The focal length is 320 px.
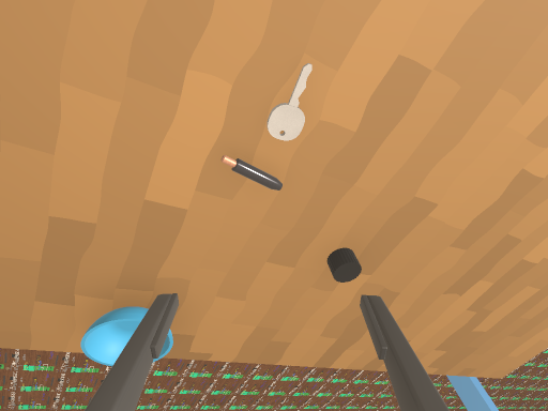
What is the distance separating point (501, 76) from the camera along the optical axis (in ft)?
0.789

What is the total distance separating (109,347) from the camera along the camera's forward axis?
322mm

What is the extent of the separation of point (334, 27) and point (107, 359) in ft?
1.146

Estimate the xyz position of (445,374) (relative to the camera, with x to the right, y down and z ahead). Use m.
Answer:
(0.303, 0.298, 0.570)

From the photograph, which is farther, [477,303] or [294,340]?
[477,303]

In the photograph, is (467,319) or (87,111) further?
(467,319)

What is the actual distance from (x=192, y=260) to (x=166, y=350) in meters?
0.103

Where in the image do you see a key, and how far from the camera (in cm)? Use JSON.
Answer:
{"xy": [289, 111], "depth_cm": 22.2}

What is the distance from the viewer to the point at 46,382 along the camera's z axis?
1401 millimetres

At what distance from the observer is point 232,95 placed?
21.2 centimetres

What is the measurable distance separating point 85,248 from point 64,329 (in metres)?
0.113

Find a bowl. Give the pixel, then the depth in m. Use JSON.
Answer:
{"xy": [116, 335], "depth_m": 0.326}

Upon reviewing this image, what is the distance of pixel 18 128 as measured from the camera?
0.200 meters

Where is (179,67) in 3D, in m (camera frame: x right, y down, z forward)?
(-0.058, -0.084, 0.196)

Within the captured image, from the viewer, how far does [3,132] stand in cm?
19.9

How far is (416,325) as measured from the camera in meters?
0.445

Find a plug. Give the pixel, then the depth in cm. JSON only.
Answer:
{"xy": [253, 172], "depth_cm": 23.9}

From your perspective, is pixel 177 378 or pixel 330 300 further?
pixel 177 378

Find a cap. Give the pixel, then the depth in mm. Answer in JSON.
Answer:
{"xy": [344, 264], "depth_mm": 306}

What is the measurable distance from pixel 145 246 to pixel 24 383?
1.629 m

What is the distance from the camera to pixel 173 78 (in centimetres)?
19.9
